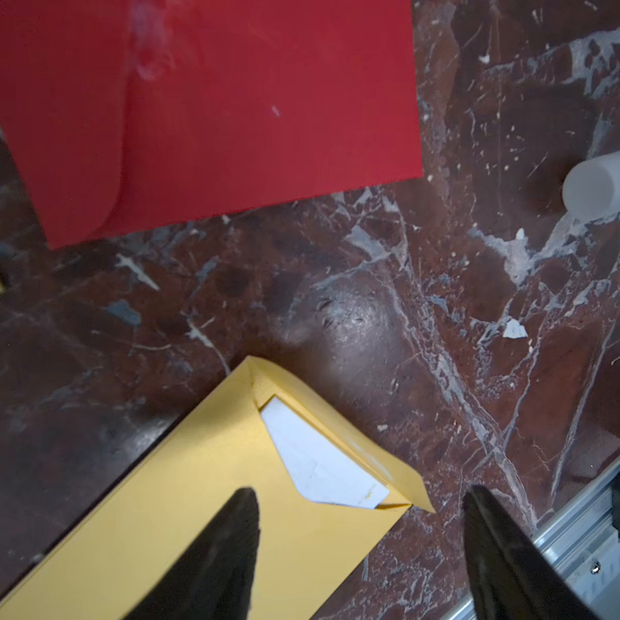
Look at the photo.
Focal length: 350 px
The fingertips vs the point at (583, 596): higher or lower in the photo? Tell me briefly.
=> In the photo, the fingertips appear higher than the point at (583, 596).
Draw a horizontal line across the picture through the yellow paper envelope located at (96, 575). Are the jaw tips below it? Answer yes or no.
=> No.
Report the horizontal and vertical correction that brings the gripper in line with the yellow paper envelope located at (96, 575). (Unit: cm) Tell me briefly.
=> Move the gripper 8.6 centimeters to the left and 3.6 centimeters down.
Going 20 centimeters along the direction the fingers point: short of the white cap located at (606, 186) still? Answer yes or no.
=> No
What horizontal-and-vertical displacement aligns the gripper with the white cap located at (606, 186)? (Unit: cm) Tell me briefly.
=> 9.8 centimeters to the right and 6.6 centimeters up should do it.
